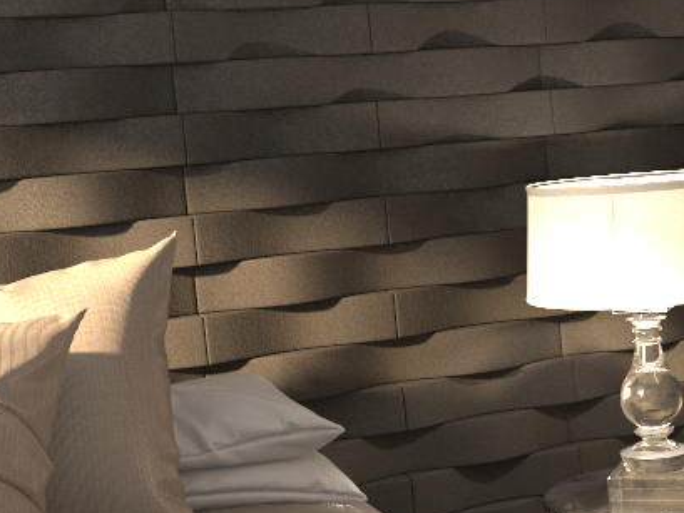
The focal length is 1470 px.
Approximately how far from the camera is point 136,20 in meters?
2.92

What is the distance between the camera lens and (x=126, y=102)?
9.62 feet

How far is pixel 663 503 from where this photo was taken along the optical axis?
279 centimetres

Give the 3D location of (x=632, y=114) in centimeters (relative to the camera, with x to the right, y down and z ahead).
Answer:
(66, -32, 328)

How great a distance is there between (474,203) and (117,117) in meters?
0.77

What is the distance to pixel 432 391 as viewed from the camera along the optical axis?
3.14m

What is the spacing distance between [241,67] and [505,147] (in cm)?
59

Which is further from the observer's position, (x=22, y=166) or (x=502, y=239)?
(x=502, y=239)

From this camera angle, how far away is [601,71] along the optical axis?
3225 mm

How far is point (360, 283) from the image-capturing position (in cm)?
311

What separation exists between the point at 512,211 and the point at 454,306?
0.80 ft

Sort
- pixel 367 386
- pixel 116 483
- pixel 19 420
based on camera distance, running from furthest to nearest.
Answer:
pixel 367 386
pixel 116 483
pixel 19 420

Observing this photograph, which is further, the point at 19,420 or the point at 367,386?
the point at 367,386

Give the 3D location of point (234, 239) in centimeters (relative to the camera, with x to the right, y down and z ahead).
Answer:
(-21, -3, 300)

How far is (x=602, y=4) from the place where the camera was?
3244 mm

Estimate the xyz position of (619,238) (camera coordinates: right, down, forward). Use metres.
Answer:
(0.50, -0.03, 2.64)

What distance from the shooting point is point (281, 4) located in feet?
9.81

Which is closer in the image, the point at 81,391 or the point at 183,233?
the point at 81,391

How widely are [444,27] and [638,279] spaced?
31.4 inches

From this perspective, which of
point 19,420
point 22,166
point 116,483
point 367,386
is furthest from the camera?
point 367,386

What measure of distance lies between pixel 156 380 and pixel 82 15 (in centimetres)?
88

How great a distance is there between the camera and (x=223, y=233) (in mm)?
2989

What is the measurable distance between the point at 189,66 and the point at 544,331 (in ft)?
3.14
